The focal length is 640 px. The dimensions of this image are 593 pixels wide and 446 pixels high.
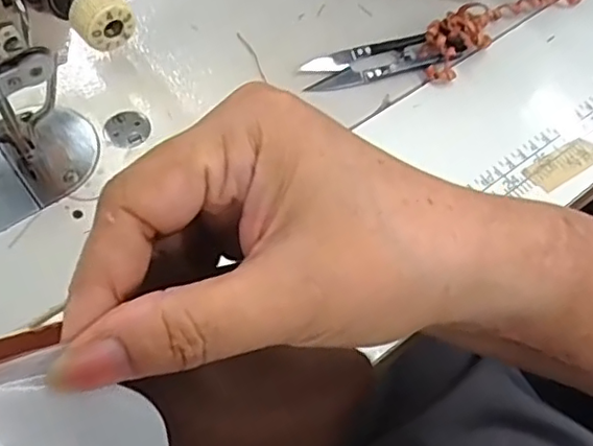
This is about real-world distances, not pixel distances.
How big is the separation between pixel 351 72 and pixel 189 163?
0.743 ft

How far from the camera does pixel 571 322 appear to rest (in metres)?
0.20

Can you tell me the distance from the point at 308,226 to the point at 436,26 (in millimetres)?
251

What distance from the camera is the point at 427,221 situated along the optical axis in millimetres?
168

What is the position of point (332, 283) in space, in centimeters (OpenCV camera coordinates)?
(0.9, 1.5, 16.2)

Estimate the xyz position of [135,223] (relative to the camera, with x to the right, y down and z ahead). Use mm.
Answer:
(-41, 0, 163)

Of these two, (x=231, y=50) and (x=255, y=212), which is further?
(x=231, y=50)

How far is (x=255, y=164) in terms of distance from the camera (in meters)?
0.16

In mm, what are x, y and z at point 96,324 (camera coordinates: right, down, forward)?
(-50, 25, 160)

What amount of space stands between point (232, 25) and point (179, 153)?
247mm

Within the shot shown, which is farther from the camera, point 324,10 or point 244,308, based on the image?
point 324,10

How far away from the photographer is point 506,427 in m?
0.45

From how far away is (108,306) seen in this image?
16.2cm

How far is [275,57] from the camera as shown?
374mm

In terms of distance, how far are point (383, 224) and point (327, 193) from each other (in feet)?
0.05

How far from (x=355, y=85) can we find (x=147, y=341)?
0.24m

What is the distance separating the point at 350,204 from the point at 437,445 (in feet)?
1.05

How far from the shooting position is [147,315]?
160 mm

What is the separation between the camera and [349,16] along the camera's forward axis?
396 mm

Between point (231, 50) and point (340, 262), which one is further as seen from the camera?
point (231, 50)

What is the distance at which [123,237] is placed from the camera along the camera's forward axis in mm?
162

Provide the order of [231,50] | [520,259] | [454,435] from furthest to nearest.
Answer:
1. [454,435]
2. [231,50]
3. [520,259]

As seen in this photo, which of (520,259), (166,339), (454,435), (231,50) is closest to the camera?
(166,339)
